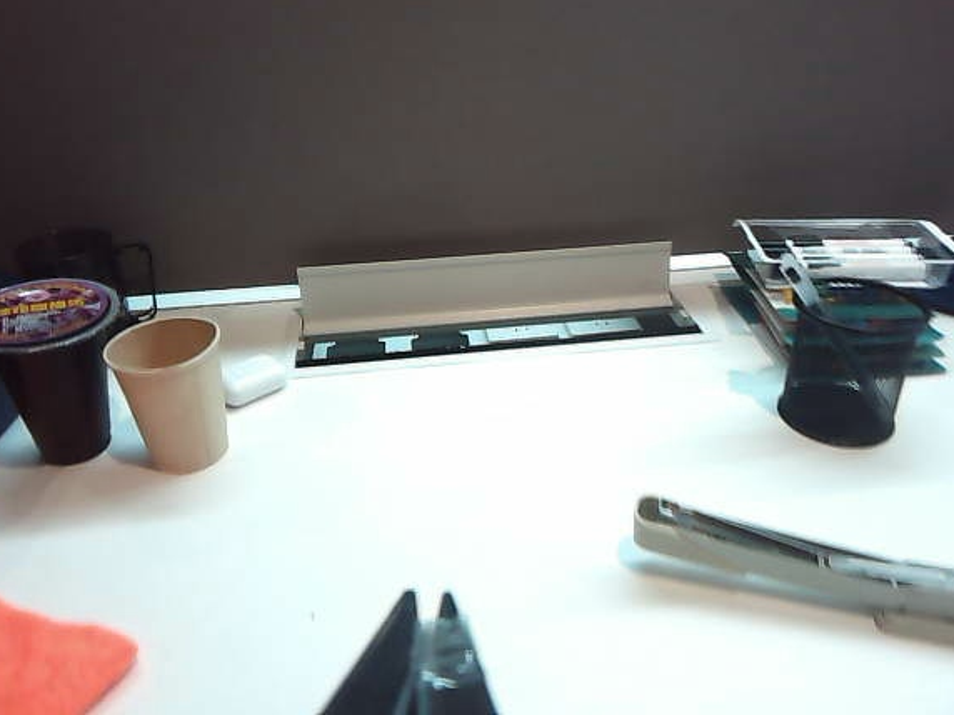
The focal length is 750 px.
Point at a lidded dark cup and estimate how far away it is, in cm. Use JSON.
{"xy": [52, 367], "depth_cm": 49.4}
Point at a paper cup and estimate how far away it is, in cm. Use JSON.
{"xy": [170, 390], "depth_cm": 49.7}
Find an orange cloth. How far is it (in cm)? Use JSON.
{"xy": [27, 655], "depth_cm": 38.3}
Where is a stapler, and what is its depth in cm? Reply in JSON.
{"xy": [819, 562], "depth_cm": 41.4}
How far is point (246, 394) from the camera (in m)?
0.61
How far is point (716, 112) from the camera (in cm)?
74.4
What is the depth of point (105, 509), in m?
0.51
